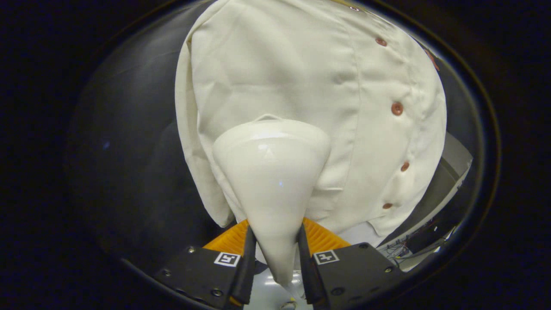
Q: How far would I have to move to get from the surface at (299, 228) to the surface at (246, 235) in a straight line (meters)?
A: 0.048 m
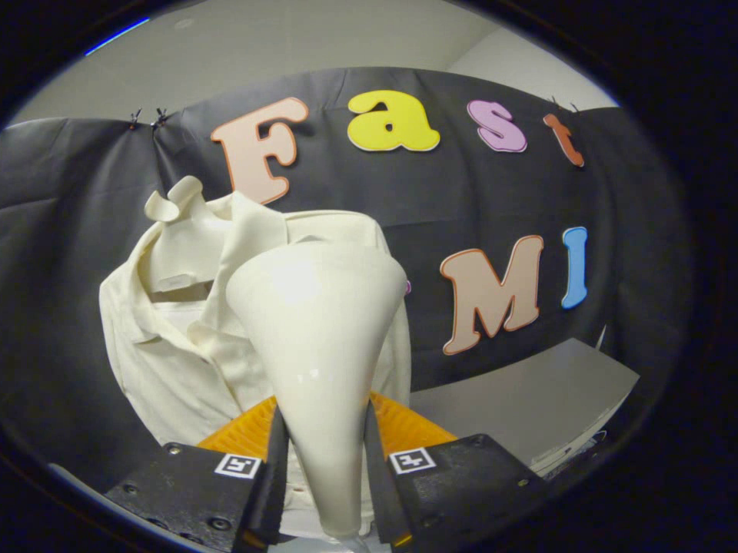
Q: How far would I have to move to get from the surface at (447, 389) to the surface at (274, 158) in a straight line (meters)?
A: 0.684 m
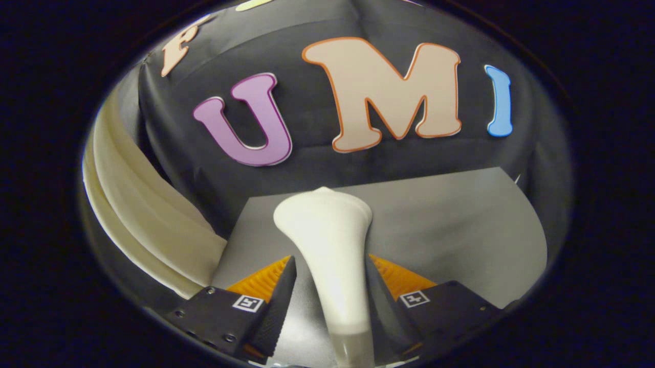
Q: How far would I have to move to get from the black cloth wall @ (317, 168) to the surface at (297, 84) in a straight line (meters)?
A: 0.266 m
